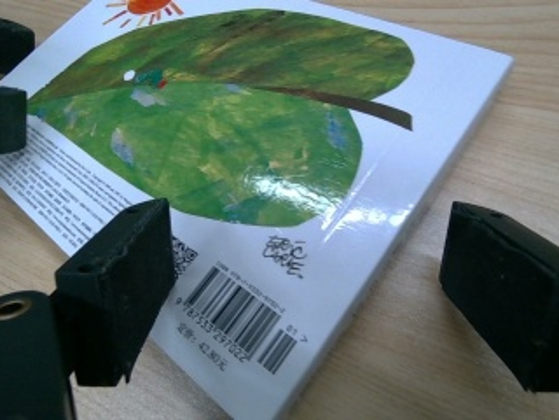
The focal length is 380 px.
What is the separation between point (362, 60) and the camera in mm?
115

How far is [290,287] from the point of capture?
9.0cm

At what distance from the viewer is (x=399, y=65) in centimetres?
10.9

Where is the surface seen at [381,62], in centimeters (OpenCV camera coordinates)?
(3.0, -4.4, 11.2)

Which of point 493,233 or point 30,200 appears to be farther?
point 30,200

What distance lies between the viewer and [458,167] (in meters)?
0.121

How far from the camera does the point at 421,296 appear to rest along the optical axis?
10.5cm

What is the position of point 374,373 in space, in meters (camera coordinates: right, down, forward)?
(0.025, 0.043, 0.099)

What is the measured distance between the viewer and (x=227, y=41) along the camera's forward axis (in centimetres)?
14.2

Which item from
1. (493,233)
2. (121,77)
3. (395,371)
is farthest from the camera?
(121,77)

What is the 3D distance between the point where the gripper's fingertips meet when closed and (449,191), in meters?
0.047

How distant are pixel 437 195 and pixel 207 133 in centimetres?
7.4

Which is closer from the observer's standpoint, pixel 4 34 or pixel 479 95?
pixel 479 95

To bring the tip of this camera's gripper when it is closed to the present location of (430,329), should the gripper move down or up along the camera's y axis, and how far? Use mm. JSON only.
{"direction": "down", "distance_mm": 25}

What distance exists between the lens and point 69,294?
0.061 m

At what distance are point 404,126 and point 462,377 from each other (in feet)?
0.213

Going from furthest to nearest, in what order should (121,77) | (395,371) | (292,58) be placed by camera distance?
(121,77) → (292,58) → (395,371)

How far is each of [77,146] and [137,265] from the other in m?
0.081

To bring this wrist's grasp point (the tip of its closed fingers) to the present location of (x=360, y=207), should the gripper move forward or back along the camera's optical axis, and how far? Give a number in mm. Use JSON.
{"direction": "back", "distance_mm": 18}

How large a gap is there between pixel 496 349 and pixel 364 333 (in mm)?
36

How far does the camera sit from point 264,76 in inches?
4.89

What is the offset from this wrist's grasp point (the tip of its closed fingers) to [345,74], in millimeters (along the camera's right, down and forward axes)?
(12, -47, 1)

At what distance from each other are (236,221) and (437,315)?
0.195 ft

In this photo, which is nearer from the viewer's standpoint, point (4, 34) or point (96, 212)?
point (96, 212)

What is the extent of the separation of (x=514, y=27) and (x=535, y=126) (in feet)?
0.152

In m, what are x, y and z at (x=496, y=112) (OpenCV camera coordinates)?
(0.073, -0.032, 0.127)

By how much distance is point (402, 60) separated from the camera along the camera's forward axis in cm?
11.0
